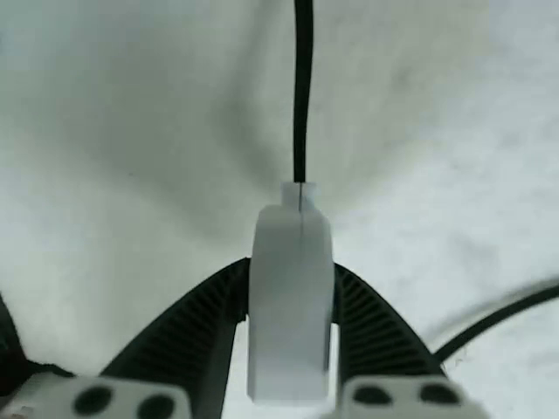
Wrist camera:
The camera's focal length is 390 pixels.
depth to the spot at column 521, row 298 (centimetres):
16.4
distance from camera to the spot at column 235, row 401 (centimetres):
19.9
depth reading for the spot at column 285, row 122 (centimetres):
13.0
